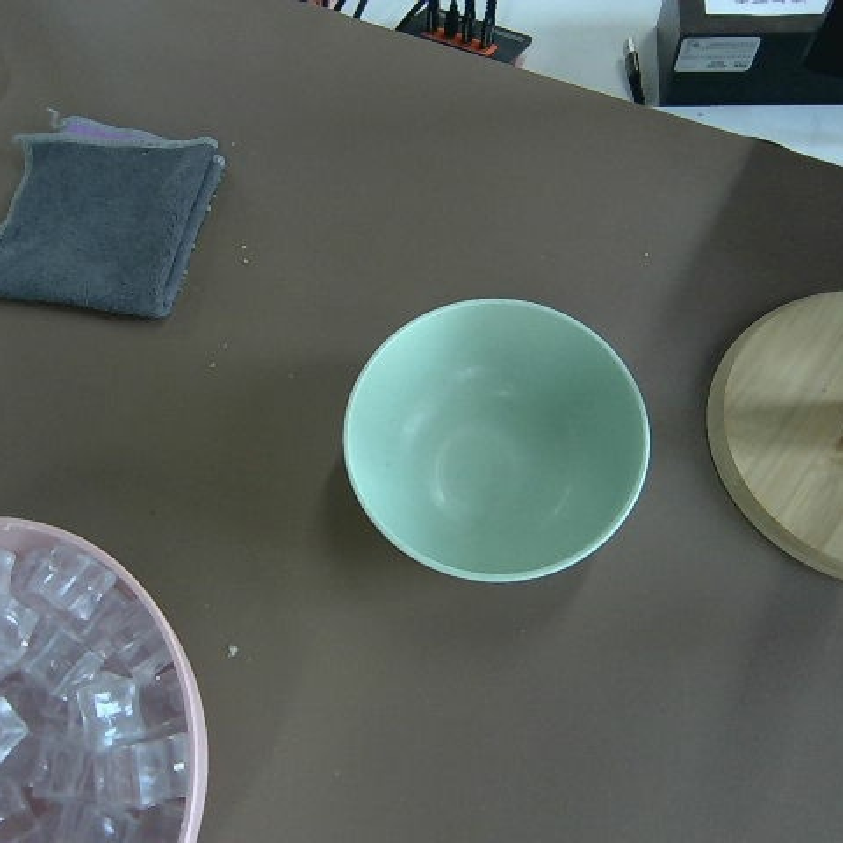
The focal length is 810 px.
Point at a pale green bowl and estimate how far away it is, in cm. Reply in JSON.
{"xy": [496, 439], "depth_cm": 40.9}
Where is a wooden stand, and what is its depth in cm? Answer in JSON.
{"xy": [812, 413], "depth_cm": 39.1}
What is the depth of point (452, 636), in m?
0.39
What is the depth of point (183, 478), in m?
0.43
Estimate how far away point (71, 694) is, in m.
0.33
